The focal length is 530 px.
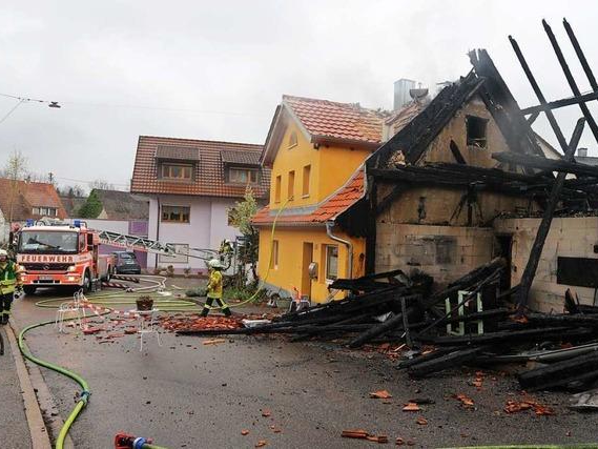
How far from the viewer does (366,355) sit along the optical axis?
32.1 ft

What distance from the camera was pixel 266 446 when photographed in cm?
539

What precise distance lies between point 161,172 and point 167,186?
127 centimetres

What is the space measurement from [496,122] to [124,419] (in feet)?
44.1

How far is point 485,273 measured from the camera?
11.2 m

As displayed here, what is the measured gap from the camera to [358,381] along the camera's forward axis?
26.3 feet

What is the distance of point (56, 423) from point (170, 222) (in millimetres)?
29815

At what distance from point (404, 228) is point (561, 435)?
28.8 feet

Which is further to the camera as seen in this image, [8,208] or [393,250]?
[8,208]

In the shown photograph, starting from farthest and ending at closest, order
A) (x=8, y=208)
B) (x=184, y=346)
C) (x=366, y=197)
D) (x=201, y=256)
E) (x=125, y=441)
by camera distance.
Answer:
(x=8, y=208) → (x=201, y=256) → (x=366, y=197) → (x=184, y=346) → (x=125, y=441)

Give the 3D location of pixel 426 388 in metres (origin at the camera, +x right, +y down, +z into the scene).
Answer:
(1.82, 2.35, 7.61)

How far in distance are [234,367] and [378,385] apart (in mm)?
2476

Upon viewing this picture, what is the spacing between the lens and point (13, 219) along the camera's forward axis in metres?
56.6

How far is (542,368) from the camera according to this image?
24.1ft

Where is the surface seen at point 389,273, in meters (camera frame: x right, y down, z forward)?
(2.14, 1.17, 12.59)

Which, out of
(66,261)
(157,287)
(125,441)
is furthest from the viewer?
(157,287)

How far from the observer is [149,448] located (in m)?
4.87

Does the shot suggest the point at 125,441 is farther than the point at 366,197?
No

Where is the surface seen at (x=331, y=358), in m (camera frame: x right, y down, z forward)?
(0.59, 2.41, 9.63)

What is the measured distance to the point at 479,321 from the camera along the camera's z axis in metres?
9.77

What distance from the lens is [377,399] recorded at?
7.09 meters

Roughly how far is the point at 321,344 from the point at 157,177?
26470 millimetres
